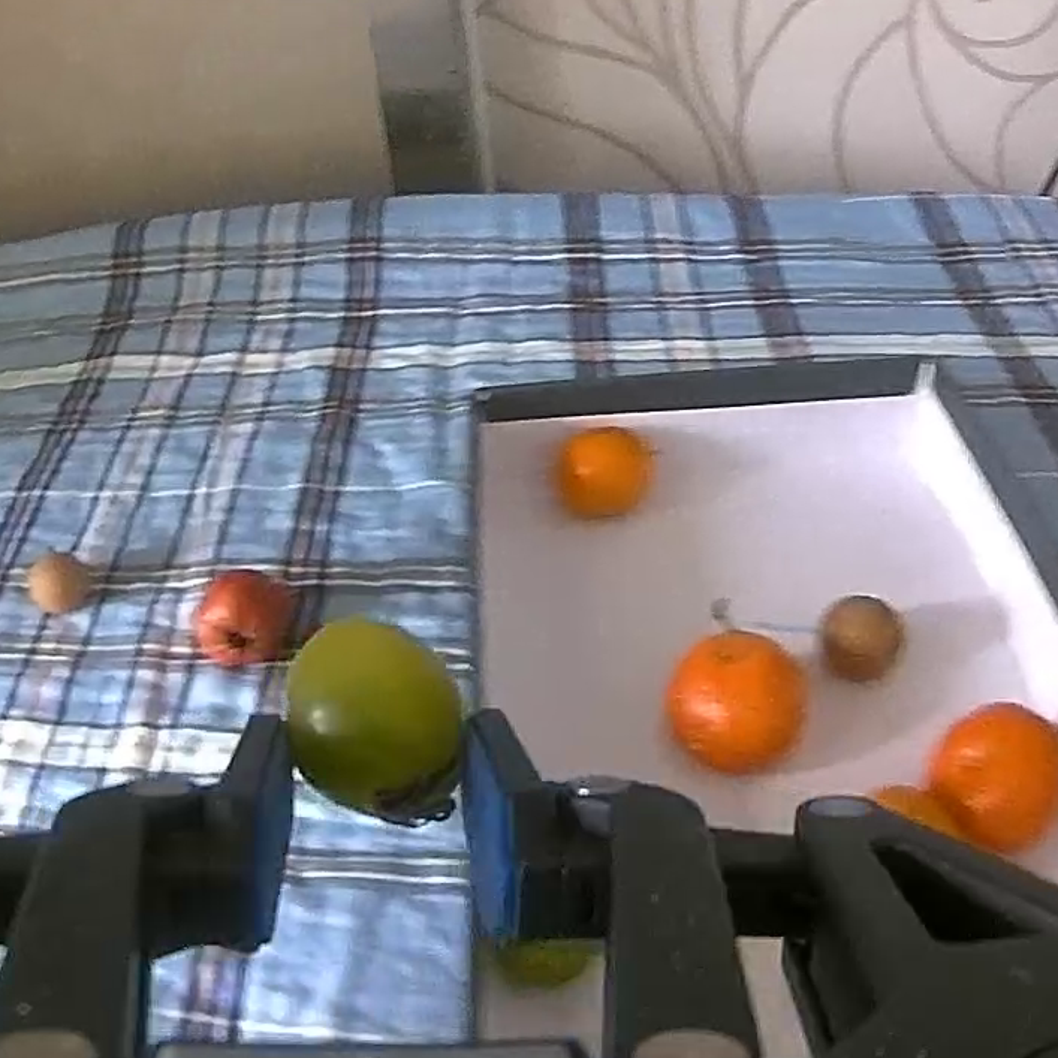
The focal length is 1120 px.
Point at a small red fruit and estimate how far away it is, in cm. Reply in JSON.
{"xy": [244, 615], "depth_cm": 35.5}
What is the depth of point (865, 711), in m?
0.302
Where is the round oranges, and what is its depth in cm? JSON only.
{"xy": [734, 702], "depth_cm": 28.1}
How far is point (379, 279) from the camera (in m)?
0.549
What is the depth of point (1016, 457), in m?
0.383
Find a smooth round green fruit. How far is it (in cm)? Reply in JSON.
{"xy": [374, 713], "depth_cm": 14.0}
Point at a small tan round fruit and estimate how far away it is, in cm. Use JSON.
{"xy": [57, 582], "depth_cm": 39.2}
